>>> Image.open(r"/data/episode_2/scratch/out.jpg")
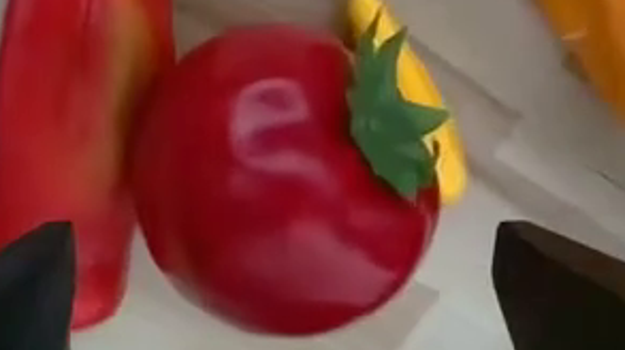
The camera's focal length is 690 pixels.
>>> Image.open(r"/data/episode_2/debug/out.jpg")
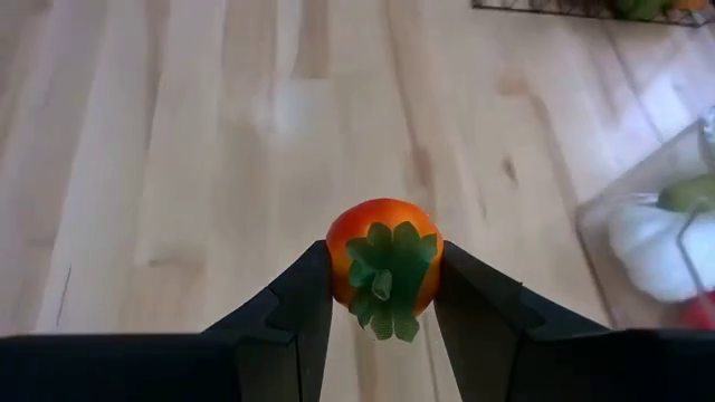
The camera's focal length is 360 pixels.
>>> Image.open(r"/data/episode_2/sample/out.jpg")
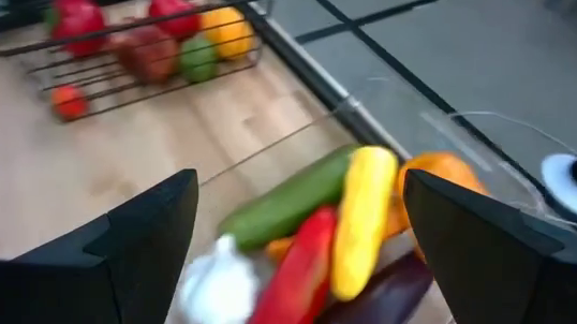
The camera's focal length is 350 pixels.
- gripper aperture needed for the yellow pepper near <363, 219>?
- I'd put it at 3.7 centimetres.
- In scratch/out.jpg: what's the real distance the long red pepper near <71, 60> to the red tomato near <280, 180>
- About 5.5 centimetres.
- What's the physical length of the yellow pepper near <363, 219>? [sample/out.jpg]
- Around 12.0 centimetres, longest side.
